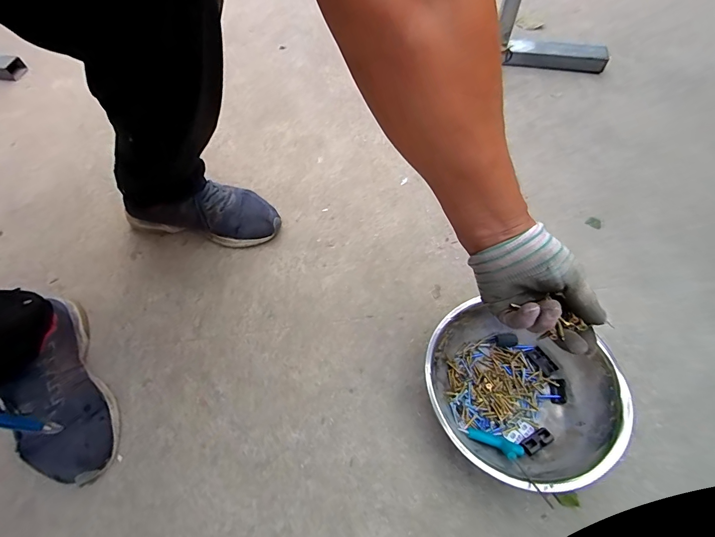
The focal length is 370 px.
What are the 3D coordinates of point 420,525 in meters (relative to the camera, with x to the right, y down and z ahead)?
(0.076, 0.311, 0.447)

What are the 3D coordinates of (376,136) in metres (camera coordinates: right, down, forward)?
(0.038, -0.270, 0.758)

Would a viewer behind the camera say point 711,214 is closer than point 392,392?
No

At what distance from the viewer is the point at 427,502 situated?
45.8 cm

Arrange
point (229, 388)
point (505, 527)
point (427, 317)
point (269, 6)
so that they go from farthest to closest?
1. point (269, 6)
2. point (427, 317)
3. point (229, 388)
4. point (505, 527)

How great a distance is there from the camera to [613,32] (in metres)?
1.03

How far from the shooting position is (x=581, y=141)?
792 millimetres

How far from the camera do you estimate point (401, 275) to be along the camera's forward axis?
0.63 metres

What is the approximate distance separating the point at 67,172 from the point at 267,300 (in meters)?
0.55

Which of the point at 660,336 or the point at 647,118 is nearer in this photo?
the point at 660,336

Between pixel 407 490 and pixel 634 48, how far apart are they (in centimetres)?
120.3

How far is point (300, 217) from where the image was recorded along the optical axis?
707mm

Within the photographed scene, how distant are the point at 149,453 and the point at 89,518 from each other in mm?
89

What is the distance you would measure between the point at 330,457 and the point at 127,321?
0.39 m

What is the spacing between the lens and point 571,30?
1169mm

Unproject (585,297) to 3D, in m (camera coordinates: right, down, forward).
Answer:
(0.223, 0.028, 0.363)

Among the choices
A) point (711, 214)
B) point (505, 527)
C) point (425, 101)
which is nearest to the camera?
point (425, 101)

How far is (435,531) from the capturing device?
443mm

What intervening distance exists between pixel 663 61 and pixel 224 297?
1.15 meters

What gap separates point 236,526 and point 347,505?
0.456ft

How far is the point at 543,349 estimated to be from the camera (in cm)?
54.0

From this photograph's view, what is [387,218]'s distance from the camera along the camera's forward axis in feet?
2.25
